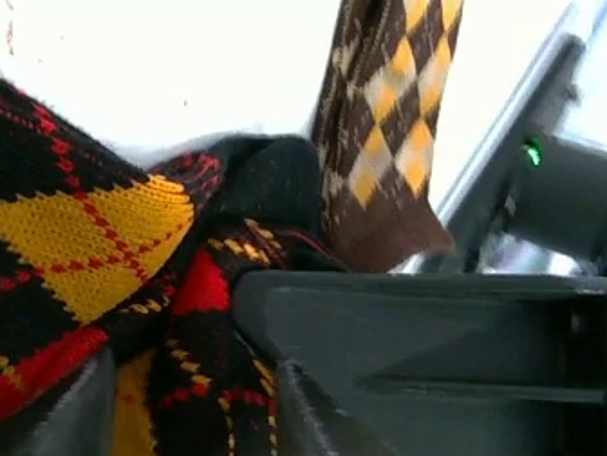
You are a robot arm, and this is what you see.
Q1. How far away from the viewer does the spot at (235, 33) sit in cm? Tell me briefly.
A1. About 16.1 cm.

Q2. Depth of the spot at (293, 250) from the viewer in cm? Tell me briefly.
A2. It's roughly 17.4 cm from the lens.

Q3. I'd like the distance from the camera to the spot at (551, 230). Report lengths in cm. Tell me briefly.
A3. I'd say 41.6 cm.

